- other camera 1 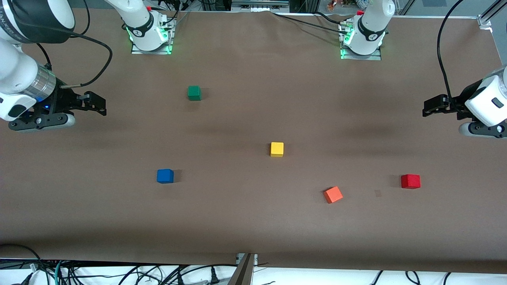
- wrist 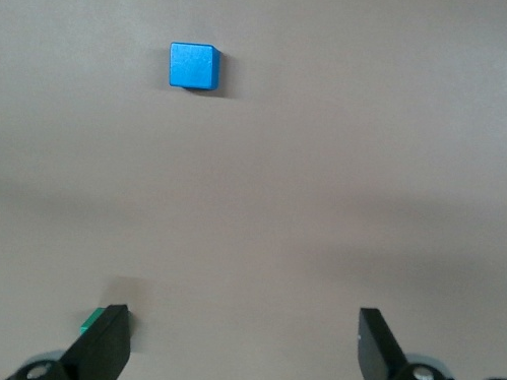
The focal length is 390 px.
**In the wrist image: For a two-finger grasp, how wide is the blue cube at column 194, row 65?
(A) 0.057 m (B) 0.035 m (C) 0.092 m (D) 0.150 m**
A

